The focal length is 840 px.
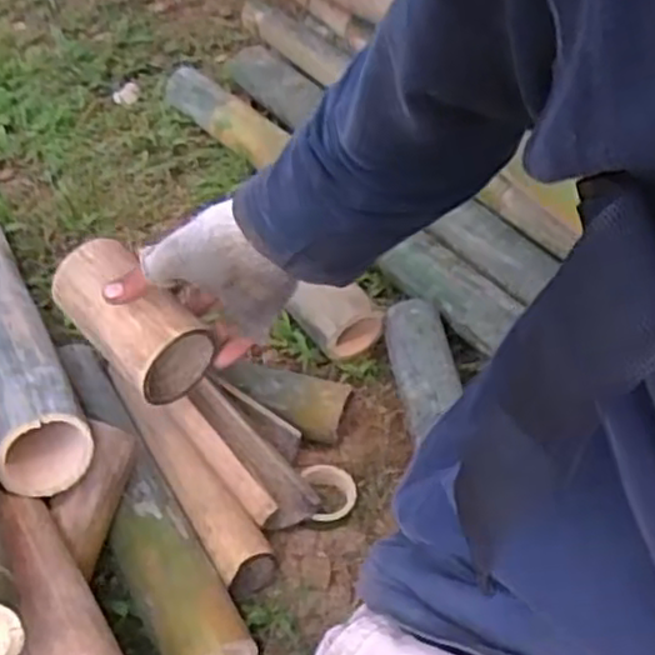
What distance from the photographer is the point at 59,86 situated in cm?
149.6

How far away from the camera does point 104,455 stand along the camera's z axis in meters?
0.681

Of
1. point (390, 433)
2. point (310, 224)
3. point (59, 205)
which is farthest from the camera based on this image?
point (59, 205)

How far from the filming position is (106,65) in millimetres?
1548

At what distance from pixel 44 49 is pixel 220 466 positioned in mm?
1205

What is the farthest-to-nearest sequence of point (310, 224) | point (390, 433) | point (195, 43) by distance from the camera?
point (195, 43) > point (390, 433) > point (310, 224)

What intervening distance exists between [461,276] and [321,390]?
21.8 cm

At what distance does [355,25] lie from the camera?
1226 millimetres

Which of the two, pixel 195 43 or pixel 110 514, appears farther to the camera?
pixel 195 43

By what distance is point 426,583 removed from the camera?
40.7 cm

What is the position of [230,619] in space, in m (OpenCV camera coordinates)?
(-0.075, 0.228, 0.647)

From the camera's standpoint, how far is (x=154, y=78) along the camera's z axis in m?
1.492

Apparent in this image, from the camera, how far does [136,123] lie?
4.550 ft

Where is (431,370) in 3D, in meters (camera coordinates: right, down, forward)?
(0.103, 0.043, 0.843)

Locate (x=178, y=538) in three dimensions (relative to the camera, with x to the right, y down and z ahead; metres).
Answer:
(-0.126, 0.177, 0.696)

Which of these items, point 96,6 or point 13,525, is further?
point 96,6

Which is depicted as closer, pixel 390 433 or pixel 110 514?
pixel 110 514

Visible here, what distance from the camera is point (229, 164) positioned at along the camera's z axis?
1237 millimetres

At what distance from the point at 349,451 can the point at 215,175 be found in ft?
1.814

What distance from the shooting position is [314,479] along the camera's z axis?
0.799m

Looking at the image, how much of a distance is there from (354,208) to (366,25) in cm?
77.9

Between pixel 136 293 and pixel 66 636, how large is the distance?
24.7cm

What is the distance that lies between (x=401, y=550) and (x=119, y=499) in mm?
347
